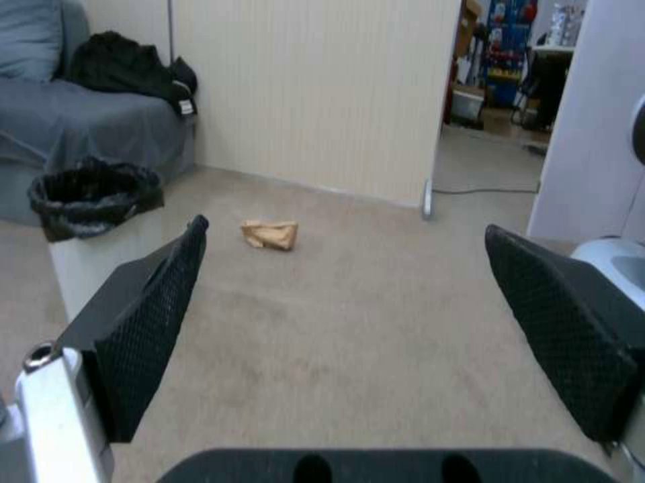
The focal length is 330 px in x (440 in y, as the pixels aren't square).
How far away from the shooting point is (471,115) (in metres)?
3.998

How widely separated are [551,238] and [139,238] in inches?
63.15

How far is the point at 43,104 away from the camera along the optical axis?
102.3 centimetres

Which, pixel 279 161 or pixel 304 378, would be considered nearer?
pixel 304 378

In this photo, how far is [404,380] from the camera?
742 mm

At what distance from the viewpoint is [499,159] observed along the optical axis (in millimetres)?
2779

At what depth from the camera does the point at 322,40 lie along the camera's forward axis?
1507mm

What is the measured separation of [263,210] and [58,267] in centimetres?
80.4

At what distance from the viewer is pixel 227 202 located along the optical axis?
1427mm

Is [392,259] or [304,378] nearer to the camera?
[304,378]

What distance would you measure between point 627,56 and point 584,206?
450 mm

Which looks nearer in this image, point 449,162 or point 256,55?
point 256,55

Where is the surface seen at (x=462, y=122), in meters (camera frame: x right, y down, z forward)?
(1.711, -1.113, 4.044)

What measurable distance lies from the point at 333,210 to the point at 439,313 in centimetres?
66.4

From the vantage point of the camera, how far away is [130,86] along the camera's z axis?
1.419m

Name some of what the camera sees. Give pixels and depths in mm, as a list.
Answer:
- bin (94, 222): 611 mm

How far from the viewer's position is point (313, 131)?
1.629 meters

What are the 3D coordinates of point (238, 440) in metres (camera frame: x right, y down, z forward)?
(-0.151, 0.265, 0.588)
